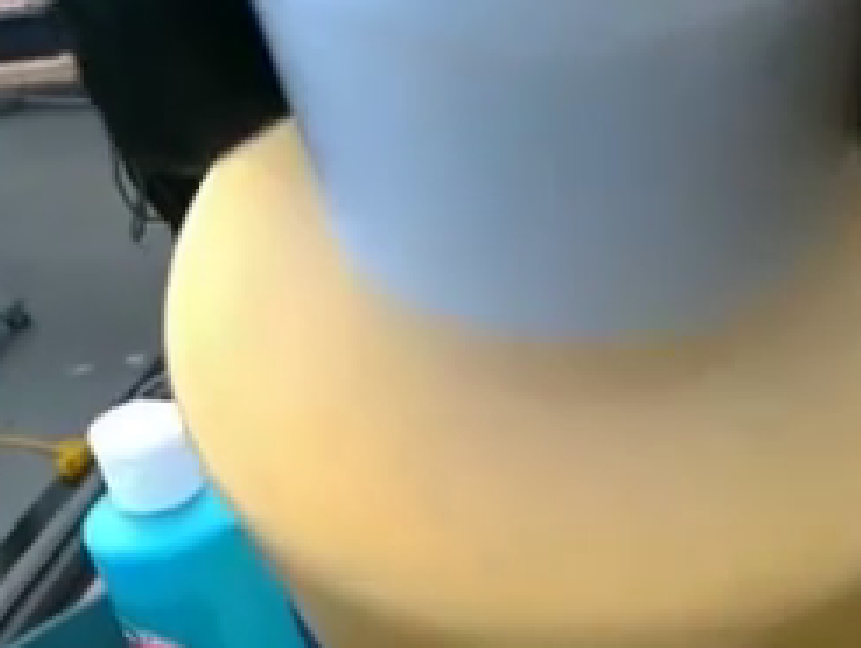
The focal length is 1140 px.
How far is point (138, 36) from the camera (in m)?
0.044
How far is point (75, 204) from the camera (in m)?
3.644
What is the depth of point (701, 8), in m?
0.038
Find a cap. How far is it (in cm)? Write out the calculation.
Location: (138, 436)
Edges: (124, 403), (164, 508)
Apparent size = √((164 − 124)² + (508 − 403)²) = 112 px
Real size ≈ 3.2 cm
Distance = focal length × real size ÷ apparent size = 1140 × 3.2 ÷ 112 = 32.6 cm
